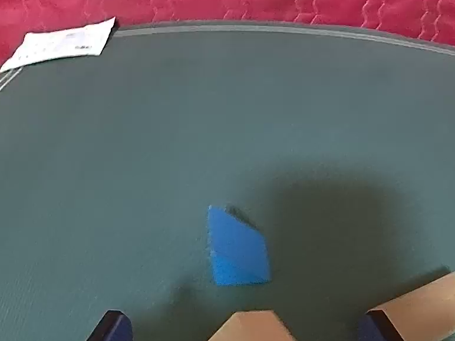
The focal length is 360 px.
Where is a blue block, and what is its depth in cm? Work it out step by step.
Position in the image: (237, 248)
Endpoints: (236, 218), (241, 284)
Apparent size = sqrt((241 - 236)**2 + (284 - 218)**2) = 66 px
Actual size ~ 3.2 cm
Depth = focal length * actual size / apparent size = 360 * 3.2 / 66 = 17.5 cm
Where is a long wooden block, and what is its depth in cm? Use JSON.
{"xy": [433, 312], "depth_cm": 14.7}
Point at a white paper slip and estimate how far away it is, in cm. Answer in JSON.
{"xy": [83, 40], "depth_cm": 39.0}
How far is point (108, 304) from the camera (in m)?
0.162
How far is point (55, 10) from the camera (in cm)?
40.9
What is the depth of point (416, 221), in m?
0.206
